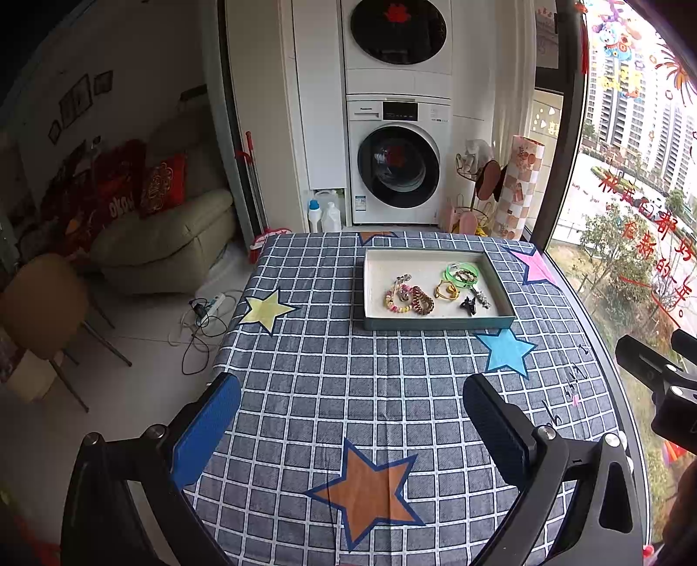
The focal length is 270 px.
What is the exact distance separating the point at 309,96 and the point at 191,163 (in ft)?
2.690

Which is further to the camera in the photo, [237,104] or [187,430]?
[237,104]

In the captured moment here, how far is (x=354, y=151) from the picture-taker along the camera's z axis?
1.398 meters

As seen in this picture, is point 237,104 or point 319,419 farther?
point 237,104

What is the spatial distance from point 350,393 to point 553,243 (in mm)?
1493

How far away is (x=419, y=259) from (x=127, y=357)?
151.9 cm

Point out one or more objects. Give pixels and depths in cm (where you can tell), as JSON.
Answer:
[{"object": "tablecloth", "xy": [370, 392], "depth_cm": 39.2}, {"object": "brown coiled band", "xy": [422, 301]}, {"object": "sofa", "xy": [174, 235], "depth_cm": 99.1}, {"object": "black clip", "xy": [468, 305], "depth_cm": 49.4}, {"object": "beaded bracelet", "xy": [397, 301]}, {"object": "shallow tray", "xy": [435, 323], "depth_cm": 45.5}]

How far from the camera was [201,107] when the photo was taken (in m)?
1.180

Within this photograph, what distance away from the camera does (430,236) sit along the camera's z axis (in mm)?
687

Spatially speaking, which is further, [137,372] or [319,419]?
[137,372]

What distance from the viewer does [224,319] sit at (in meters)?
1.257

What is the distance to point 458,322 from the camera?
45.2 centimetres

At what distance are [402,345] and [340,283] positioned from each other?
0.198 meters

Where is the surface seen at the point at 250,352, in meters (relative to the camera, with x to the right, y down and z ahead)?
(-0.181, 0.098, 0.454)

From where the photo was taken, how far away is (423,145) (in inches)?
47.11

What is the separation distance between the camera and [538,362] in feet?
1.311

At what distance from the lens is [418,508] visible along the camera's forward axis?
262 mm

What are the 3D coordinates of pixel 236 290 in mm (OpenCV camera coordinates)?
(-643, -42, 1407)
